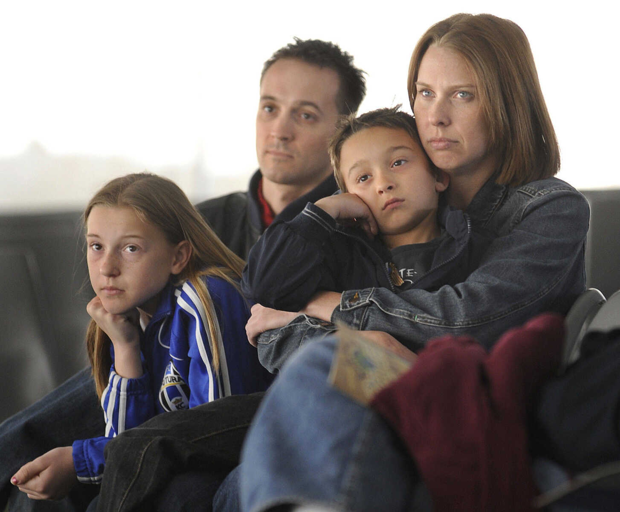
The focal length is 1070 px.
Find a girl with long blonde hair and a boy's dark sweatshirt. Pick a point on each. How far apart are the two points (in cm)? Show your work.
Girl with long blonde hair: at (153, 322), depth ~ 177.9 cm
Boy's dark sweatshirt: at (347, 259), depth ~ 165.5 cm
Difference across the image ~ 33.5 cm
Depth difference = 177.9 - 165.5 = 12.4 cm
Distance = sqrt(difference across the image**2 + depth difference**2) = sqrt(33.5**2 + 12.4**2) = 35.7 cm
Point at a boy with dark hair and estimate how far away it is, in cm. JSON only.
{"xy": [361, 230], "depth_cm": 167.0}
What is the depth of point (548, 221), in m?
1.571
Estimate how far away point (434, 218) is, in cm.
168.4
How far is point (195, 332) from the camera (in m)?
1.705
